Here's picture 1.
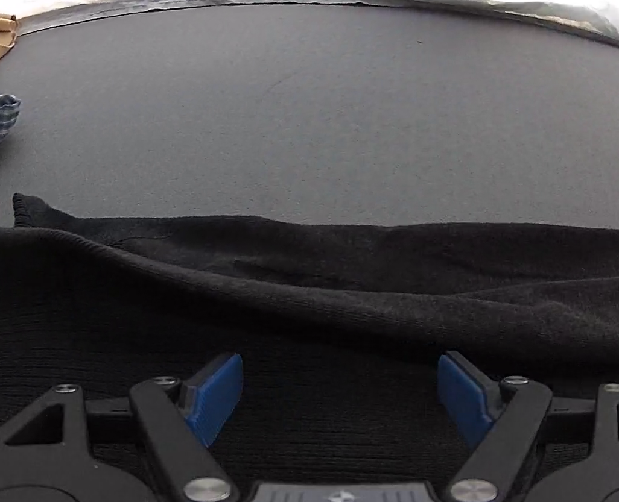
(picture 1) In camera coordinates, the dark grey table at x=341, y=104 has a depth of 32 centimeters.
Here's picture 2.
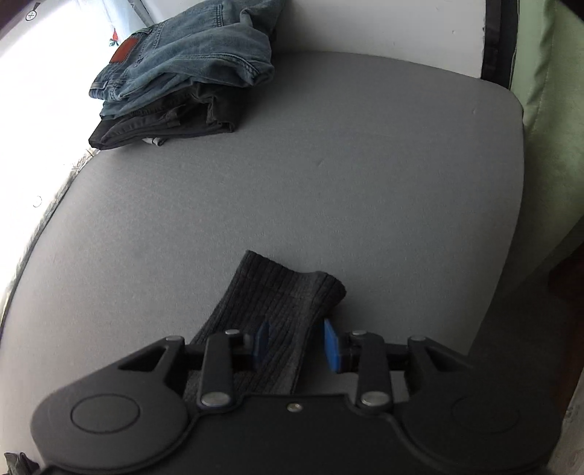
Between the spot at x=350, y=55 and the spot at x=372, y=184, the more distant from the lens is the spot at x=350, y=55.
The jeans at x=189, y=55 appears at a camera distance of 26 centimeters.
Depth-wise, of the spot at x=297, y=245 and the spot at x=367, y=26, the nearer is the spot at x=297, y=245.
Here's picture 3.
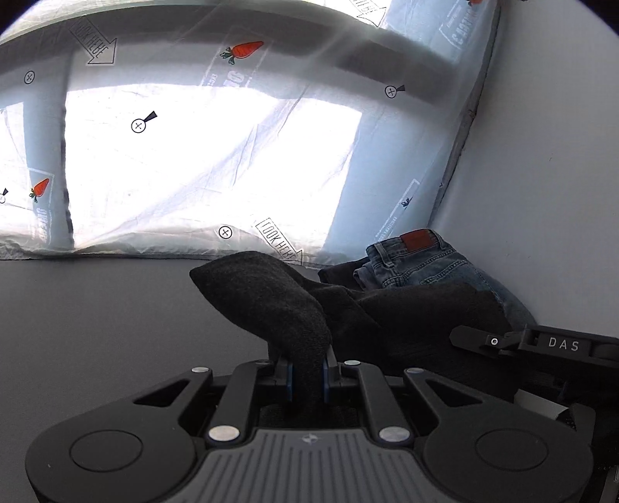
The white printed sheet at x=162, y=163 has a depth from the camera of 46 centimeters.
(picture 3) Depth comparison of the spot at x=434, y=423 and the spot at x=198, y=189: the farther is the spot at x=198, y=189.
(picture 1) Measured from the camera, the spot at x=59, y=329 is 18 centimeters away.
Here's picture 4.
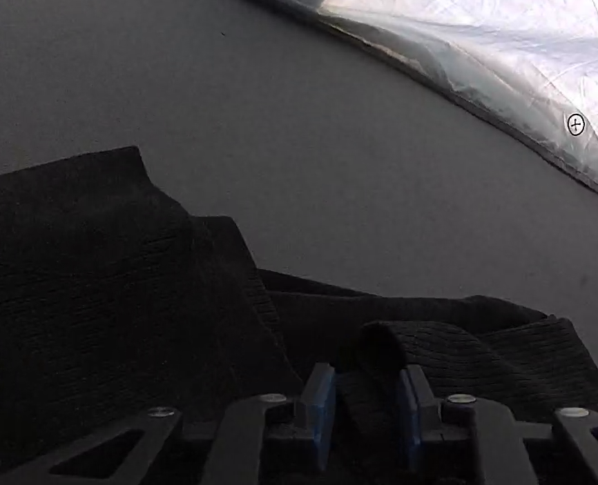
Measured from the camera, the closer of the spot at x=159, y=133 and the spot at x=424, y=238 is the spot at x=159, y=133.
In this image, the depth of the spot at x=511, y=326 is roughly 34 centimeters.
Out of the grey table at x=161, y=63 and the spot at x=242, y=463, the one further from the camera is the grey table at x=161, y=63.
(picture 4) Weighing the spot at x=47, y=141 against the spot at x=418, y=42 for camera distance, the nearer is the spot at x=47, y=141.
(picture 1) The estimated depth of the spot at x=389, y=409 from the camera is 16 centimeters.
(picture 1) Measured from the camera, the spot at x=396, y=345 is 17 centimeters away.
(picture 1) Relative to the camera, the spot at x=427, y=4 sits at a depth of 41 centimeters.
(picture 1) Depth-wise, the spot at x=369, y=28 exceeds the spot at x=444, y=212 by 14 centimeters.
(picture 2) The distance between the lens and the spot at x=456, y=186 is 21 centimeters.
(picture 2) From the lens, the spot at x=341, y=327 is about 18 centimeters away.
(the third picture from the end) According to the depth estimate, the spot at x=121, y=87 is 31 centimeters from the camera.
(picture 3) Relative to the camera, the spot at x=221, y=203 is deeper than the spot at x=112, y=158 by 16 centimeters.
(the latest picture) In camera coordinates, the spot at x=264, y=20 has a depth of 44 centimeters.
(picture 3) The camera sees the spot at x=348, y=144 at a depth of 55 centimeters.
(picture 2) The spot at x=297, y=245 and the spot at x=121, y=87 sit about 40 centimeters from each other.
